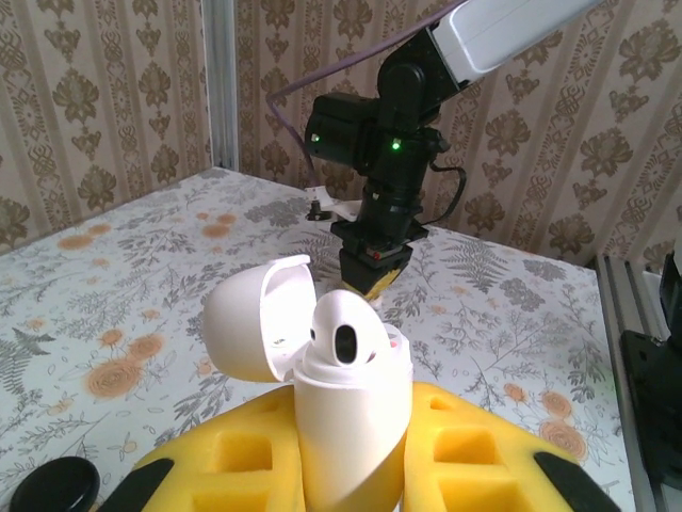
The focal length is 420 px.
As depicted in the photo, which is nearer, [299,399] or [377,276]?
[299,399]

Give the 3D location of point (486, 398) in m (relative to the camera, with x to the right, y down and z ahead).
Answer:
(0.134, 0.134, 0.392)

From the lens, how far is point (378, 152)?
407mm

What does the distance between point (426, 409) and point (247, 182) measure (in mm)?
748

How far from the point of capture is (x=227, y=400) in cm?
36.1

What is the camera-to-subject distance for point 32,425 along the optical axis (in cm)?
32.4

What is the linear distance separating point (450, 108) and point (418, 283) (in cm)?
30.4

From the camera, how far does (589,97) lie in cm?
57.9

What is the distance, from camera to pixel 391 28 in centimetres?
64.8

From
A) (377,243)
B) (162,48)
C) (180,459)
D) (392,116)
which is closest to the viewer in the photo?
(180,459)

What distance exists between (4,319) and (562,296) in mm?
652

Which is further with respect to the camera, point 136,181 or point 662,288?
point 136,181

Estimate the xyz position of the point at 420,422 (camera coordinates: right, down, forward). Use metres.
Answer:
(0.013, 0.029, 0.072)

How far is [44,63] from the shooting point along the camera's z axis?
0.53m

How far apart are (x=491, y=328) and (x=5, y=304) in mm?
534

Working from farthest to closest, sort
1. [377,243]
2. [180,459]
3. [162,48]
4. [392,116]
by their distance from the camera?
[162,48] → [377,243] → [392,116] → [180,459]

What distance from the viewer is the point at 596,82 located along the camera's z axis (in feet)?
1.87

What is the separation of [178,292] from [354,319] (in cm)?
45.8

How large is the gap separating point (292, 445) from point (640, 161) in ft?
2.29

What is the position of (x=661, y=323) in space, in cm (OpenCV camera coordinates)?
(40.2, 8.5, 52.2)

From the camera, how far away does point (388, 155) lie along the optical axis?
39.7 cm

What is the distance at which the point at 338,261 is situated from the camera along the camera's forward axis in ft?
1.88

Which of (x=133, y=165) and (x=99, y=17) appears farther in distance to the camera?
(x=133, y=165)
